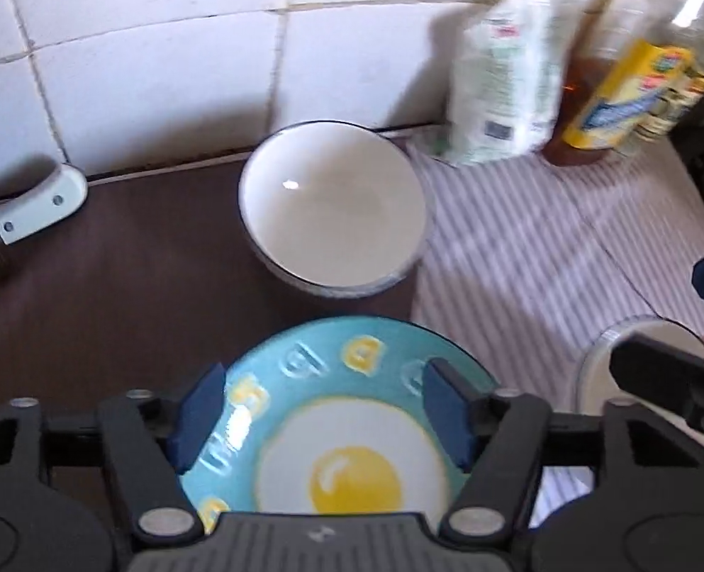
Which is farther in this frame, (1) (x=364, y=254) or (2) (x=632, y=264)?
(2) (x=632, y=264)

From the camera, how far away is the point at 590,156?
45.8 centimetres

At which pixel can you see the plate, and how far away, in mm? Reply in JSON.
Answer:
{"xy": [348, 446], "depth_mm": 313}

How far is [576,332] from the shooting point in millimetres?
404

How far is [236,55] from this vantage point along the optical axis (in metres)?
0.28

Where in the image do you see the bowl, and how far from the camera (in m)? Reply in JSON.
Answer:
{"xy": [332, 208], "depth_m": 0.375}

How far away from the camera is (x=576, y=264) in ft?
1.41

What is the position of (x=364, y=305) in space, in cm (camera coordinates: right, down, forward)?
(0.9, 1.4, 38.1)

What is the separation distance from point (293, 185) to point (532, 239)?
205 mm

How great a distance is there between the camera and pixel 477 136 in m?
0.39

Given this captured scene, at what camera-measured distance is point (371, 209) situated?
0.37 metres

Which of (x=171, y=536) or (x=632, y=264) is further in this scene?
(x=632, y=264)

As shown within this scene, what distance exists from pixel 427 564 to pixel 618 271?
451 mm

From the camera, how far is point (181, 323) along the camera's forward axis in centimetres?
36.4

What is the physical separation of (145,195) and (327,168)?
146mm

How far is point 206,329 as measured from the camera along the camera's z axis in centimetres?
36.8

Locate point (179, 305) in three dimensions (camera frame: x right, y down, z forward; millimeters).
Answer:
(-124, 15, 369)

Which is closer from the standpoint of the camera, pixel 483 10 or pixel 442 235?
pixel 483 10

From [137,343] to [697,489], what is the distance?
13.77 inches
